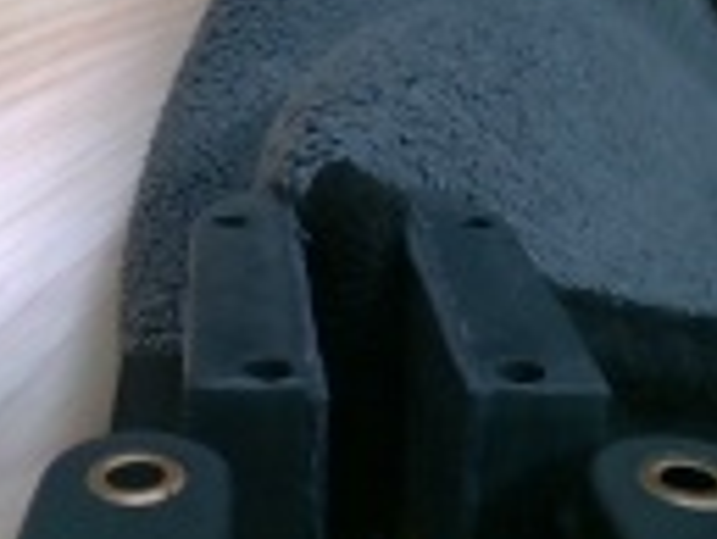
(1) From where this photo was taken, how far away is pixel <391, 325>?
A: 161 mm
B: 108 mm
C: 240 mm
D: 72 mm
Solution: B
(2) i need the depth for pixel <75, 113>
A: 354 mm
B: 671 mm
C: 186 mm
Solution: C
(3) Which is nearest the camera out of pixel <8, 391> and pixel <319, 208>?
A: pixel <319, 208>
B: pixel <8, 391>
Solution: A
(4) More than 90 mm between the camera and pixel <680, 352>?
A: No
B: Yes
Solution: B
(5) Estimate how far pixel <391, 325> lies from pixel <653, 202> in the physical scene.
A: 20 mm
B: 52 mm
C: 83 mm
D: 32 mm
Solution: C
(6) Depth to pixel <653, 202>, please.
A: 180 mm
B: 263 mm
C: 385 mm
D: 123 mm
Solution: A
